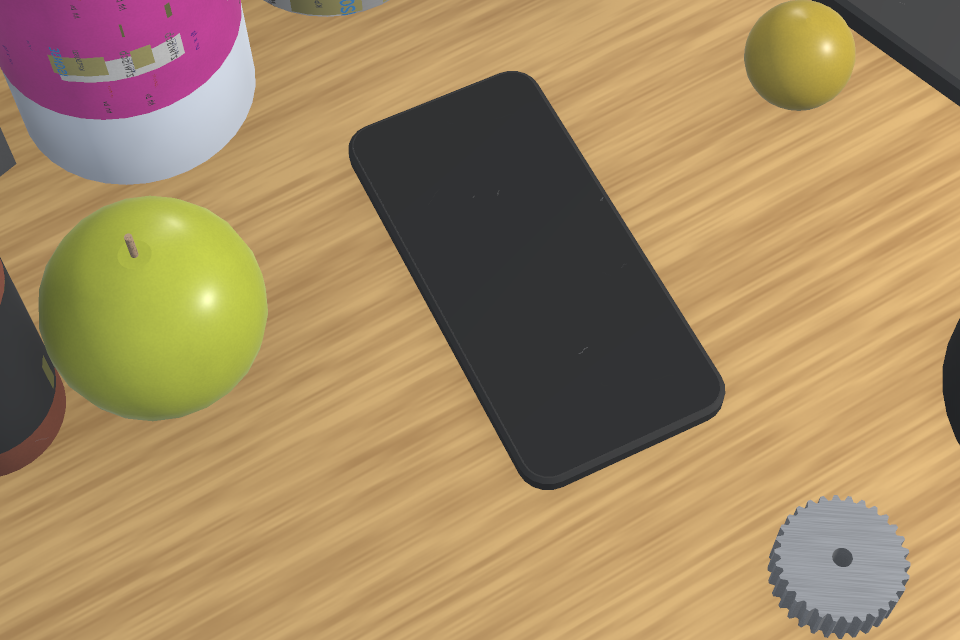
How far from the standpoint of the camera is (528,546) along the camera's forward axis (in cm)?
53.5

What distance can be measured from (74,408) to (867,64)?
1.038 feet

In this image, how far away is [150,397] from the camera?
0.517m

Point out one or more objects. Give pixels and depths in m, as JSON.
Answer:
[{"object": "phone", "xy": [535, 280], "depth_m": 0.573}]

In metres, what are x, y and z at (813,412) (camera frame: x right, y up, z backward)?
(0.112, -0.031, -0.557)

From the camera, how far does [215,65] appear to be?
22.65 inches

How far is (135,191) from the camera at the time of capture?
602 mm

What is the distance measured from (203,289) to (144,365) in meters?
0.029

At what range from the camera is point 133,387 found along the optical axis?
0.513 m

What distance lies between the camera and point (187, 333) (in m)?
0.509

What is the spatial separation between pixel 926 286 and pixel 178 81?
10.53 inches

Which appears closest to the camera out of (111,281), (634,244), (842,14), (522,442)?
(111,281)

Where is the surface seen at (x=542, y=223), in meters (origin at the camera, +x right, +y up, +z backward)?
(0.022, 0.034, -0.584)

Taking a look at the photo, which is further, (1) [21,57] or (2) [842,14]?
(2) [842,14]

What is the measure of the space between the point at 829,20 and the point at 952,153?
0.069m

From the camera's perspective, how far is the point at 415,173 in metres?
0.595

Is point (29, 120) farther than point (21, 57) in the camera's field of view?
Yes

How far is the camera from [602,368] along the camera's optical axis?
55.6cm
